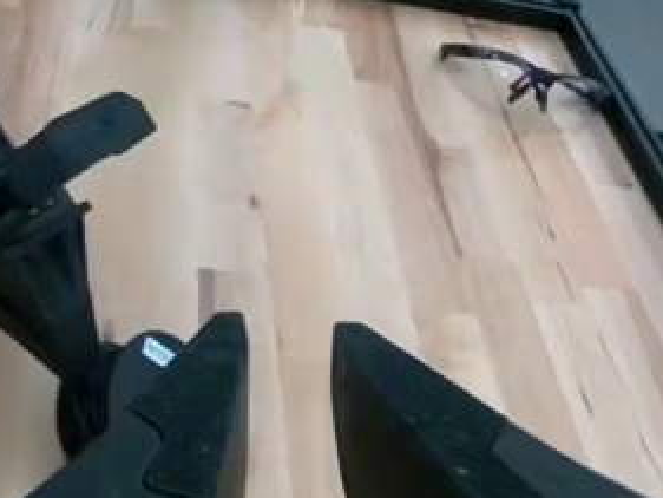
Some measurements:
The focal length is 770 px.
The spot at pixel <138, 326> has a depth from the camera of 0.408 m.
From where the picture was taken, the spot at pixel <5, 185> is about 0.269 m away.
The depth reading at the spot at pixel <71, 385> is 0.333 m.
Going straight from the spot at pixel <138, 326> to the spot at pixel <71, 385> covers 0.078 m.
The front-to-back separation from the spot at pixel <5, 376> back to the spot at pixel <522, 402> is 0.100 m.
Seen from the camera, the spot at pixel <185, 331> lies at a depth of 0.416 m.
